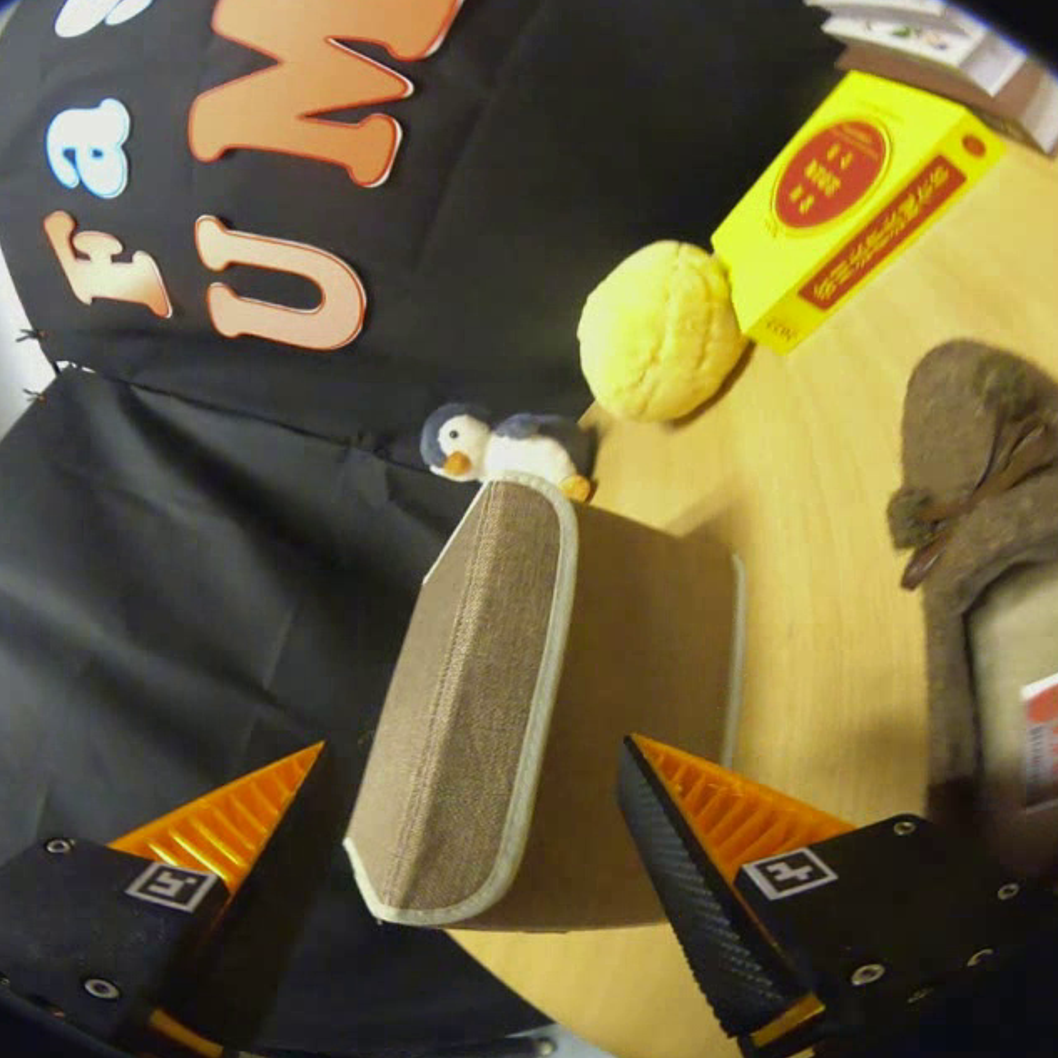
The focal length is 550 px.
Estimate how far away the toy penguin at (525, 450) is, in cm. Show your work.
Physical size ≈ 19.7 cm
Edge pixels: (422, 433), (590, 462)
Size in the image = √((590 - 422)² + (462 - 433)²) = 170 px
Depth = focal length · physical size / size in the image = 550 · 19.7 / 170 = 63.7 cm
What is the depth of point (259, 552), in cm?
103.2
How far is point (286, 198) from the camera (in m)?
0.577
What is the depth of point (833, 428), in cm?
26.4
